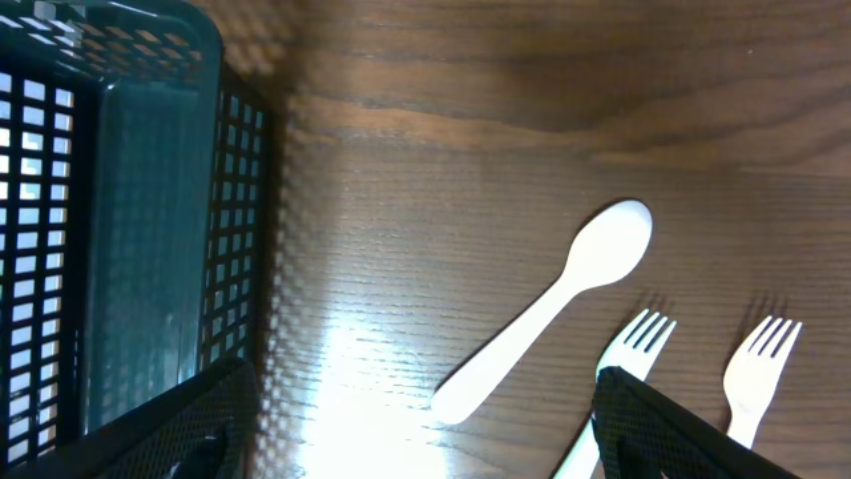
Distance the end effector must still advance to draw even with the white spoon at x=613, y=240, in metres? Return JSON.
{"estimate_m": 0.136}
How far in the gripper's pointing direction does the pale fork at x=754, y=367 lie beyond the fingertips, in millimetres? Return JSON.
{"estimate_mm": 108}
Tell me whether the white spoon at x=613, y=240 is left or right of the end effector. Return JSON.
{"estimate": "right"}
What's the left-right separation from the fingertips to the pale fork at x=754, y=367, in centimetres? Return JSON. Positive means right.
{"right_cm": 17.7}
